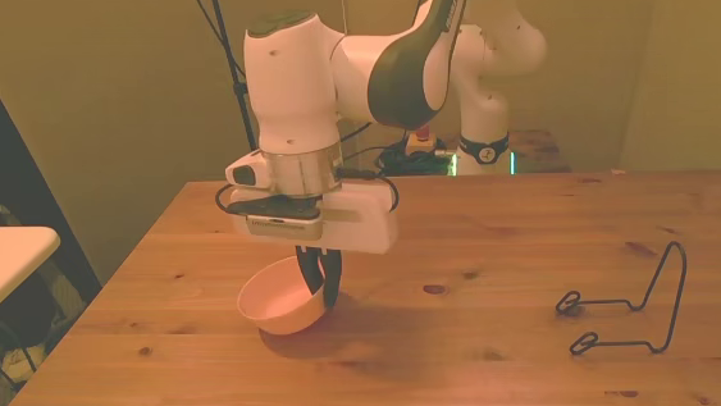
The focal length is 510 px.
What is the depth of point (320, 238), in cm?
58.6
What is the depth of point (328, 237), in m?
0.582
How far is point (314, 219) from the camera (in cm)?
57.7
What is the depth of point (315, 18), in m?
0.497
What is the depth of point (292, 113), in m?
0.501
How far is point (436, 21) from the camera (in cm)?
54.4
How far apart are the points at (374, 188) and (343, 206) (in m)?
0.041
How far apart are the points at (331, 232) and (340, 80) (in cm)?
16.9
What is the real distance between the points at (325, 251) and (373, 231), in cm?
7.8
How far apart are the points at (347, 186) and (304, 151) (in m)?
0.062
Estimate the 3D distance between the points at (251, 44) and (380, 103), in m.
0.137
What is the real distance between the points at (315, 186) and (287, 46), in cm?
14.3
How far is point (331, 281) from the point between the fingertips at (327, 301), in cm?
4.3
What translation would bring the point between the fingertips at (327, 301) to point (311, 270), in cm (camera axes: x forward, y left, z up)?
-3.0, 1.4, 4.3
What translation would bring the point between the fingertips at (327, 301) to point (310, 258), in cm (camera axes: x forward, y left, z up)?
-3.8, 1.4, 5.9
